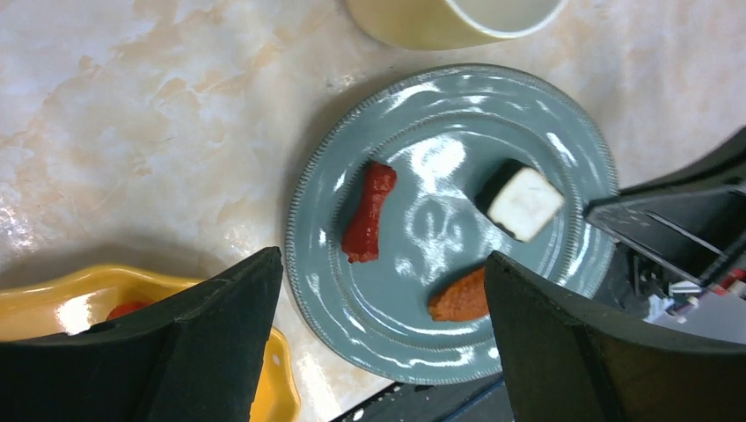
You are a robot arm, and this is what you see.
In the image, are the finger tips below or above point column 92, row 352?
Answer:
Above
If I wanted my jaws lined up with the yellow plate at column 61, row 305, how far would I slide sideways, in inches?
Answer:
left by 6
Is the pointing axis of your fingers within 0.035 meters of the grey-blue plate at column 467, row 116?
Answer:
No
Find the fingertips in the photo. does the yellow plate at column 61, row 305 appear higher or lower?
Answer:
Lower
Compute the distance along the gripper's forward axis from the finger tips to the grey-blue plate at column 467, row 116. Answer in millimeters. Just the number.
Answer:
129
